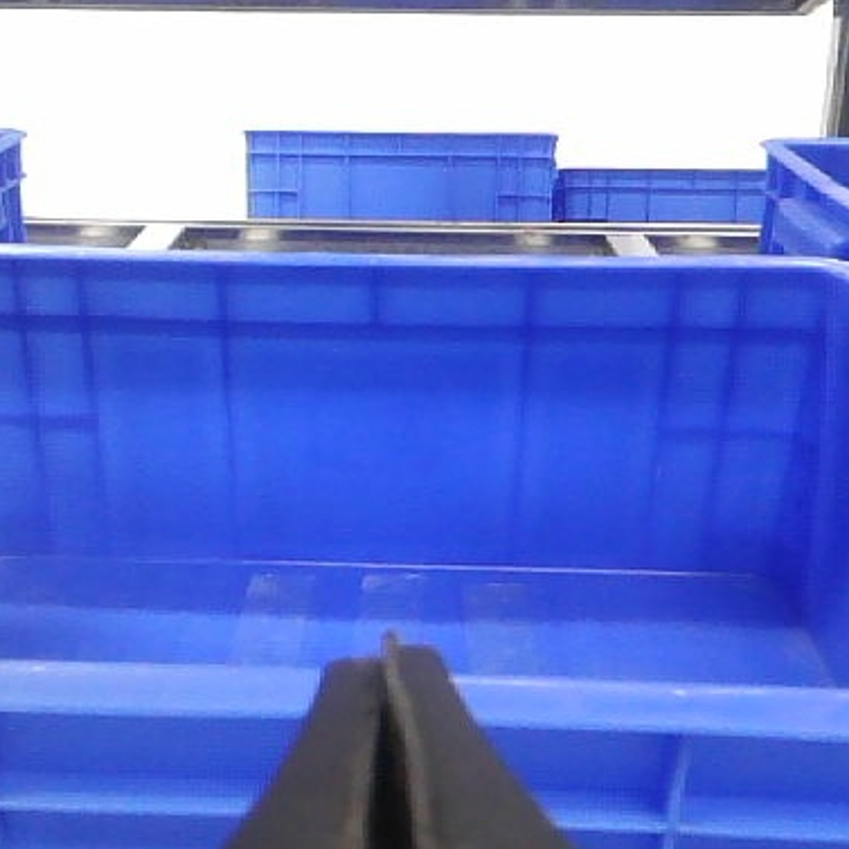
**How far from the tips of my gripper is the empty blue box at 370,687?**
About 16 millimeters

